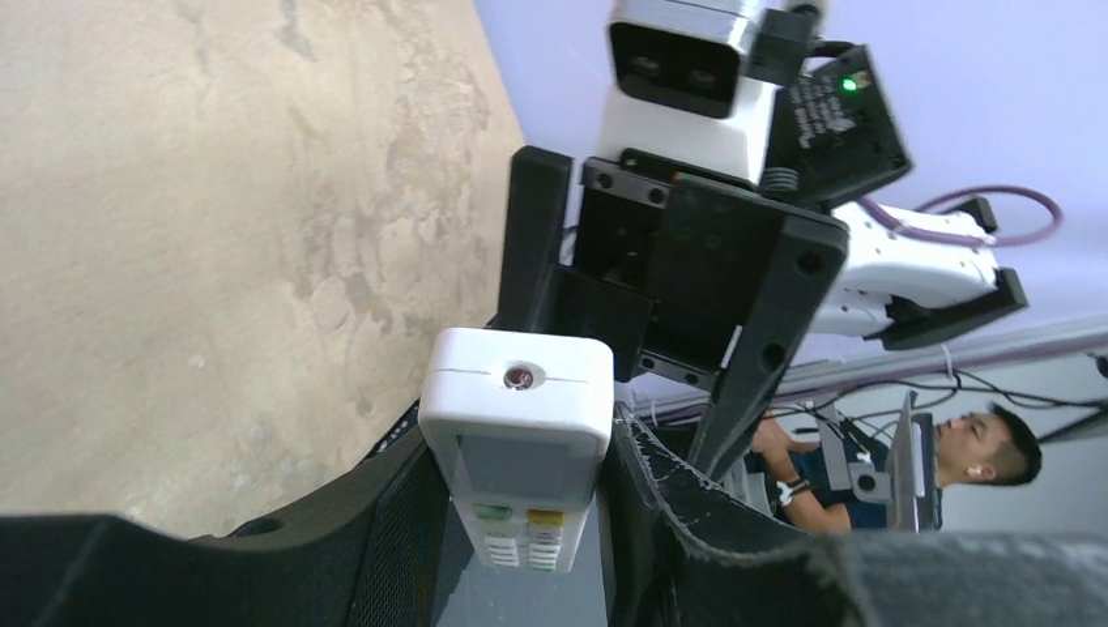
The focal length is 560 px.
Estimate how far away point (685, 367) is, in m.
0.236
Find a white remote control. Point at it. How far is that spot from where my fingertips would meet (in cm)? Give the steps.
Where the fingertips would meet: at (532, 411), depth ≈ 14.8 cm
White remote control: at (519, 418), depth ≈ 9.7 cm
Forward = object depth − fingertip depth = 9.7 − 14.8 = -5.1 cm
Right of the fingertips ≈ 0.0 cm
Down from the fingertips ≈ -0.7 cm
Straight-line distance = √(forward² + right² + down²) = √((-5.1)² + 0.0² + (-0.7)²) = 5.1 cm
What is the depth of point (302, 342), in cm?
31.2
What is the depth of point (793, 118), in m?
0.236
